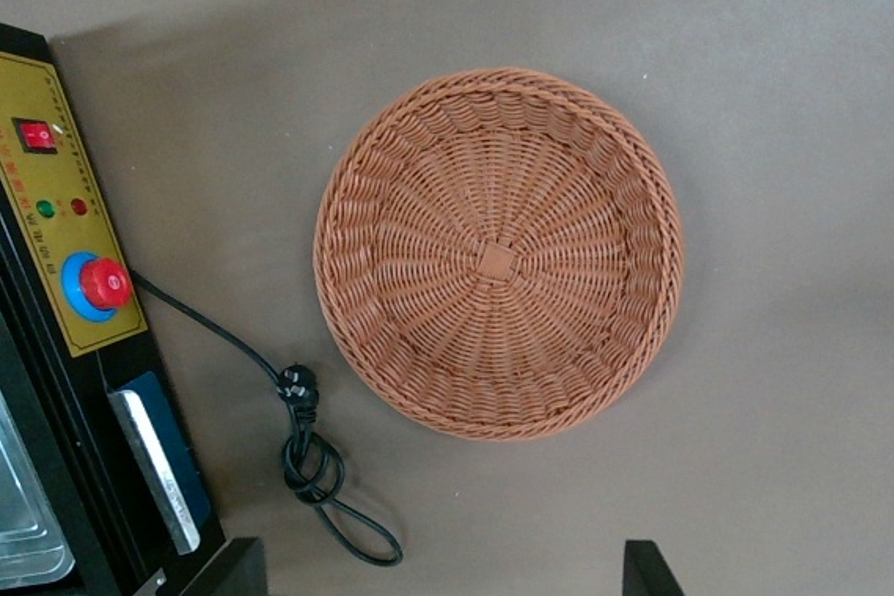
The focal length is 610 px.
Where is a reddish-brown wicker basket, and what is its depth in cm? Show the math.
Location: (498, 235)
Edges: (370, 124), (629, 384)
Apparent size = √((629 - 370)² + (384 - 124)²) = 367 px
Actual size ≈ 28.6 cm
Depth = focal length · actual size / apparent size = 610 · 28.6 / 367 = 47.5 cm
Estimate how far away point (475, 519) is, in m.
0.607
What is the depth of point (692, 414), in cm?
56.1
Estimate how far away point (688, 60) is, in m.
0.480
